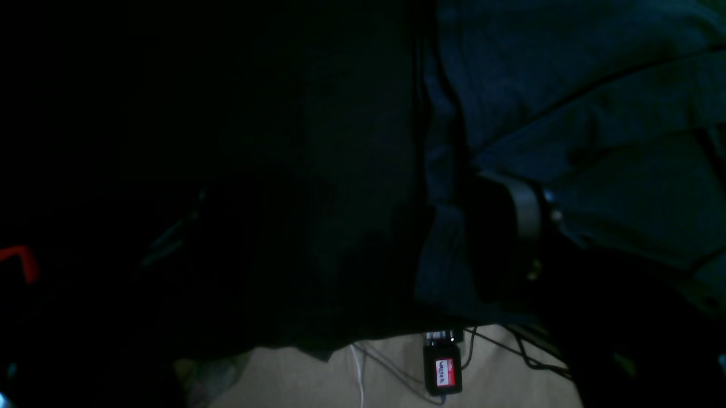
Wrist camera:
Q1. How far away from the viewer does the red label near x=443, y=369 sit (m)? Return JSON.
A1. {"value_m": 0.861}

Q2. From the camera, how far is point x=384, y=18 (m)? Return JSON.
A2. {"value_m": 0.173}

Q3. What's the depth to point x=527, y=108 (m)? Return JSON.
A3. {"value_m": 0.177}

Q4. the depth at the shirt near x=595, y=85 (m)? Return JSON.
A4. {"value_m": 0.190}

Q5. Range to point x=537, y=175 (m)? Return JSON.
A5. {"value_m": 0.176}

